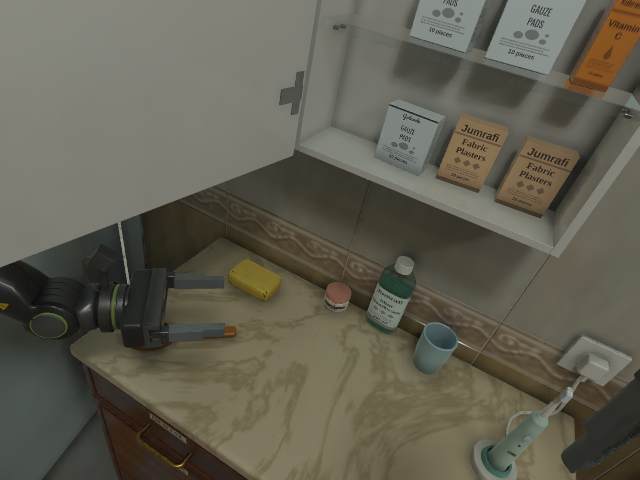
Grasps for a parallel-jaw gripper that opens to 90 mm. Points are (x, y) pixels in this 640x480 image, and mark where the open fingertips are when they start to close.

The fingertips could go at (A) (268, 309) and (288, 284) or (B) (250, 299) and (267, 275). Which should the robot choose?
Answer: B

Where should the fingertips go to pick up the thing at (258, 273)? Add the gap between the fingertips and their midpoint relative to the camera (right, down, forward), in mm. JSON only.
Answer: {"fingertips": [[248, 298], [281, 284]], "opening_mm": 89, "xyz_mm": [-123, 116, 891]}

